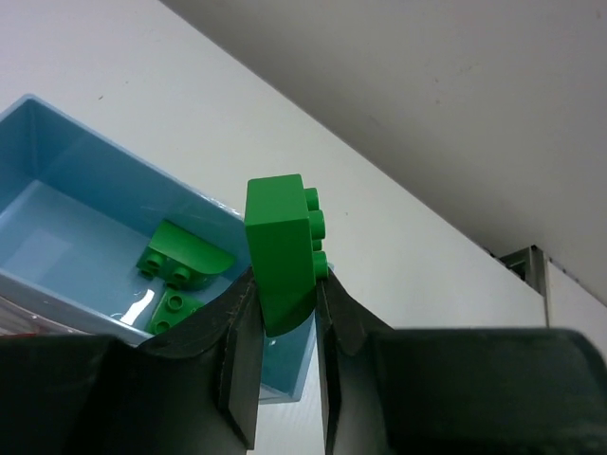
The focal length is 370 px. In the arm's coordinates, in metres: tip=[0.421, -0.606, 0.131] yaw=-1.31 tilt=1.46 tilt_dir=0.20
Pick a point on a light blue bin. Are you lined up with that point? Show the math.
Light blue bin: at (66, 134)
Going straight down, the gripper lands at: (290, 274)
Offset right in the image ~ -0.099 m
Offset up in the image ~ 0.067 m
Image right, in the arm's axes = (cos(yaw), sin(yaw)) = (cos(-1.31), sin(-1.31)) = (0.258, -0.966)
Image up, in the arm's axes = (-sin(yaw), cos(yaw)) = (0.966, 0.258)
Move = offset right * image right + offset up * image up = -0.099 * (0.258, -0.966) + 0.067 * (0.966, 0.258) = (0.039, 0.113) m
Target = tip + move = (0.421, -0.606) + (0.039, 0.113) = (0.460, -0.493) m
Length of the move = sqrt(0.039**2 + 0.113**2) = 0.120 m
Lined up (within 0.02 m)? 0.120 >= 0.02, so no
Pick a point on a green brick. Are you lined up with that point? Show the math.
Green brick: at (278, 233)
Going straight down, the gripper lands at: (290, 274)
Offset right in the image ~ -0.021 m
Offset up in the image ~ -0.007 m (as if seen from straight overhead; perspective puts the point's pixel above the landing spot)
Image right, in the arm's axes = (cos(yaw), sin(yaw)) = (cos(-1.31), sin(-1.31)) = (0.258, -0.966)
Image up, in the arm's axes = (-sin(yaw), cos(yaw)) = (0.966, 0.258)
Move = offset right * image right + offset up * image up = -0.021 * (0.258, -0.966) + (-0.007) * (0.966, 0.258) = (-0.012, 0.018) m
Target = tip + move = (0.421, -0.606) + (-0.012, 0.018) = (0.409, -0.588) m
Length of the move = sqrt((-0.012)**2 + 0.018**2) = 0.022 m
Lined up (within 0.02 m)? 0.022 >= 0.02, so no
